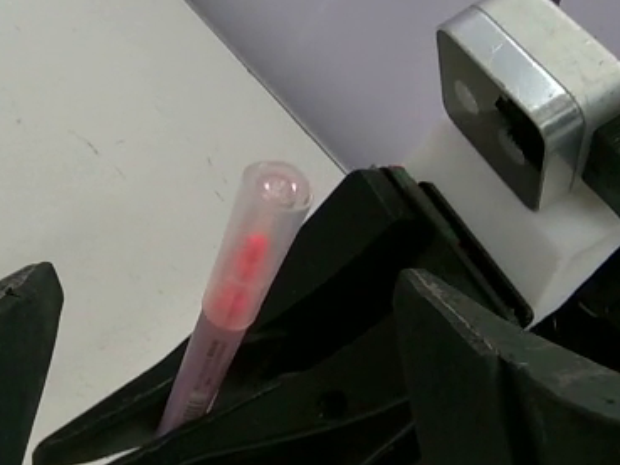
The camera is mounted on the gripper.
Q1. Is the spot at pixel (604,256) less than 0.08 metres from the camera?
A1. No.

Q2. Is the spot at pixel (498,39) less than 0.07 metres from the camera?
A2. No.

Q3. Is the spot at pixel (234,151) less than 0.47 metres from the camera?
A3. No.

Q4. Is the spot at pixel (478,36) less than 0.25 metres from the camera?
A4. Yes.

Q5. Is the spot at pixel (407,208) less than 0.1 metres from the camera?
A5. No.

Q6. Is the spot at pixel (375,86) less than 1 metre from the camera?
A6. Yes.

